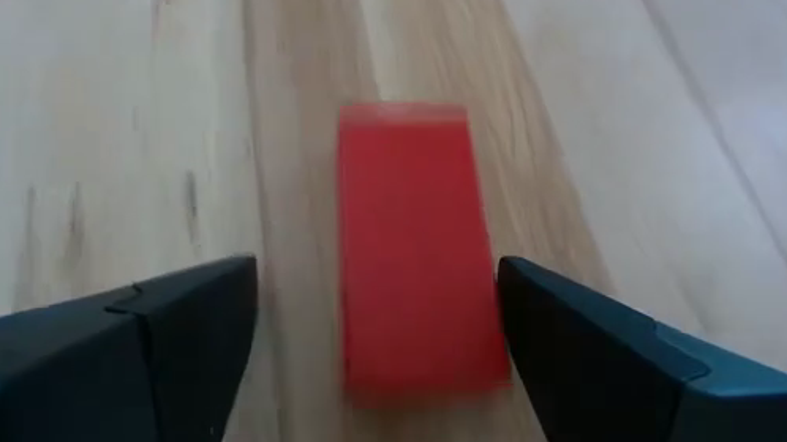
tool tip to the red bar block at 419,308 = 1.5 cm
